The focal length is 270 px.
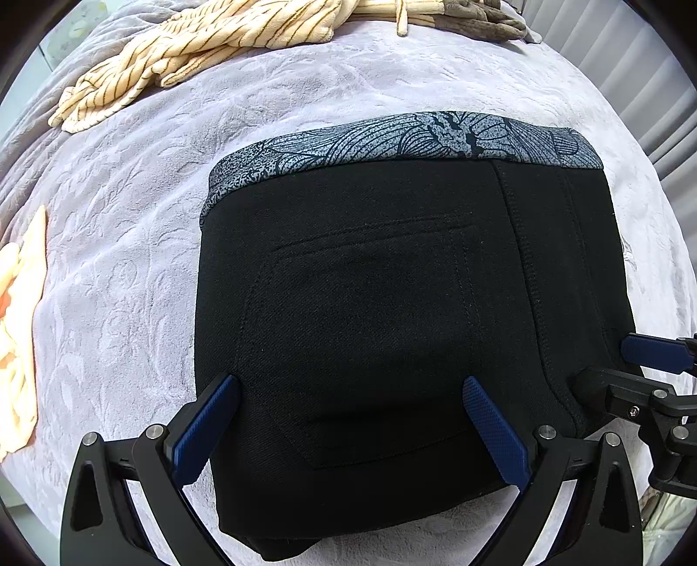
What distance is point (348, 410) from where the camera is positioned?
9.1 centimetres

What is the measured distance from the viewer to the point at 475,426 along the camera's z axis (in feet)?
0.268

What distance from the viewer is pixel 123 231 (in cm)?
15.1

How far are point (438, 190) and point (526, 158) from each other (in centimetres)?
6.6

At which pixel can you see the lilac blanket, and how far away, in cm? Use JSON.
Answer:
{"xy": [130, 209], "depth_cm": 15.4}

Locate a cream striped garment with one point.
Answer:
(183,47)

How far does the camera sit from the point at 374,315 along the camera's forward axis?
0.318ft

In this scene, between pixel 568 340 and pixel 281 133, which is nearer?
pixel 568 340

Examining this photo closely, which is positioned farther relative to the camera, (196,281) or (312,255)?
(196,281)

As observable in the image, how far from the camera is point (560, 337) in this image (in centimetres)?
9.6

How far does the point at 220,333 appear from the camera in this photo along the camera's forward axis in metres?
0.100

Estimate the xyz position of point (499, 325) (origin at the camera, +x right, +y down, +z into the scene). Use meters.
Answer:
(0.061, 0.012, 0.097)

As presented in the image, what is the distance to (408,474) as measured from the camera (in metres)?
0.086

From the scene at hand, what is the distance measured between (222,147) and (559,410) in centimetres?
26.7

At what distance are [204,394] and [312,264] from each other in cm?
6.3

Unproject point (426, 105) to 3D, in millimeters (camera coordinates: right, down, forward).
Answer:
(59, -148, 164)

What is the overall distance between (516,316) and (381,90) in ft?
0.659

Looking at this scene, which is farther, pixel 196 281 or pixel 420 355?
pixel 196 281

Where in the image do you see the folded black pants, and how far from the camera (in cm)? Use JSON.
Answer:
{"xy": [370, 283], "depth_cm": 9.9}

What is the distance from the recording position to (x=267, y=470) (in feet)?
0.280
